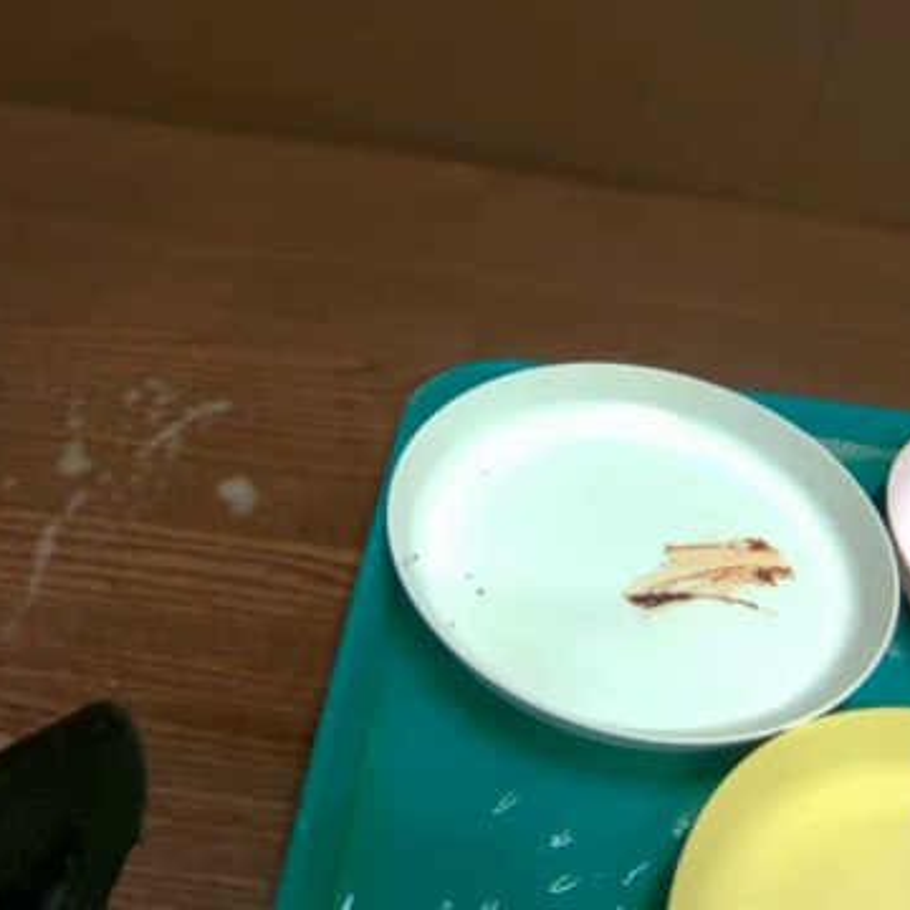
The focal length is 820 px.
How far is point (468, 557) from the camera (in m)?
0.30
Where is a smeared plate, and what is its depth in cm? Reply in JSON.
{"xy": [605, 484], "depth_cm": 33.9}
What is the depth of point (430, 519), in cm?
30.7
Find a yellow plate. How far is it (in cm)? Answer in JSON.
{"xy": [815, 832], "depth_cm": 23.1}
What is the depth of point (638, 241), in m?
0.52
